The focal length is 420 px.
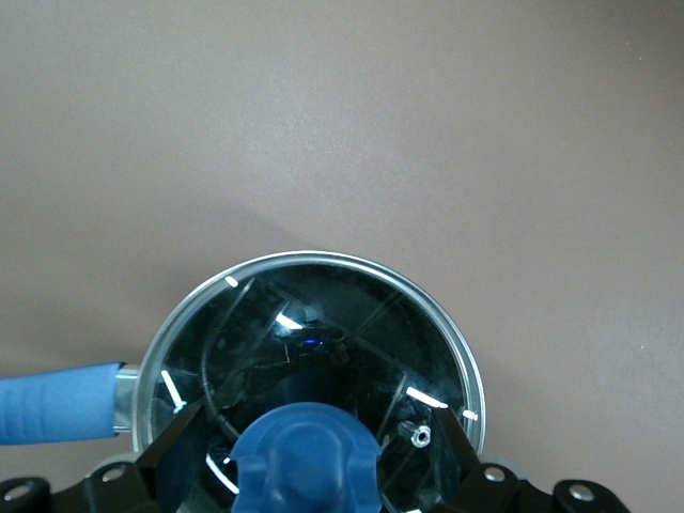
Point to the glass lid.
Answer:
(321,342)

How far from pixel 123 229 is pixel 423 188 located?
0.204 meters

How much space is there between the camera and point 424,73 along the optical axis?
0.908 feet

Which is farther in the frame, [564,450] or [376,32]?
[564,450]

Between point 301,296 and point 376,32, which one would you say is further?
point 376,32

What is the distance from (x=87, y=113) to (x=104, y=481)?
249mm

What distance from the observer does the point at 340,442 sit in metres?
0.158

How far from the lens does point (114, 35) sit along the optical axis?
26.6cm

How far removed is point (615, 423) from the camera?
11.84 inches

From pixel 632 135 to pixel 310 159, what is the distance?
224 mm

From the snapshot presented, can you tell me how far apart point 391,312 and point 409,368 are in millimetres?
30

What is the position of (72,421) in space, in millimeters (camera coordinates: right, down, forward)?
(-134, 79, 201)

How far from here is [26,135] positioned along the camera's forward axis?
268 millimetres

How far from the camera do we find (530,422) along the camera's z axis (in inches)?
11.72

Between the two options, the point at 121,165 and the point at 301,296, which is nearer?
the point at 301,296

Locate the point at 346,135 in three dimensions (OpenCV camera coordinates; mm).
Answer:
(1, -84, 277)

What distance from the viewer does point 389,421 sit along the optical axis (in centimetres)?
21.0

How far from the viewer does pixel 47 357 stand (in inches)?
10.97
